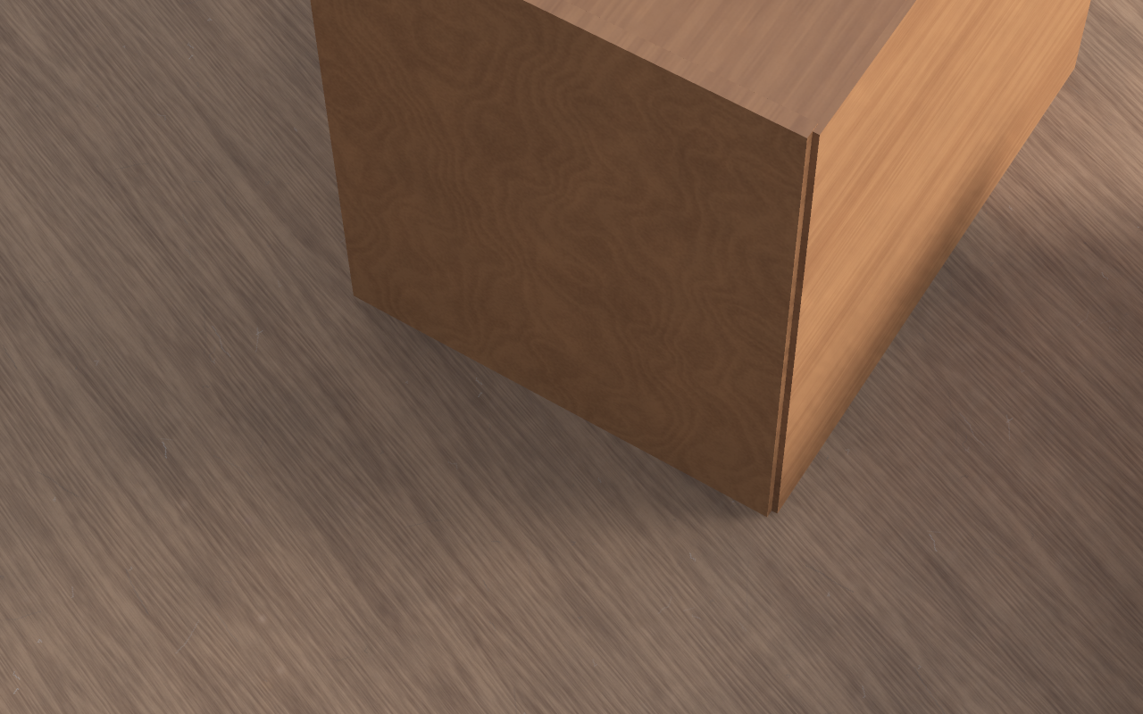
Farther one, the point at column 738, row 352 or the point at column 966, row 240?
The point at column 966, row 240.
Give me the depth of the point at column 495, row 200.
4.4 ft.
Let me know the depth of the point at column 83, row 481.
4.8 ft.
what depth is the point at column 672, row 485 at
4.7 ft.
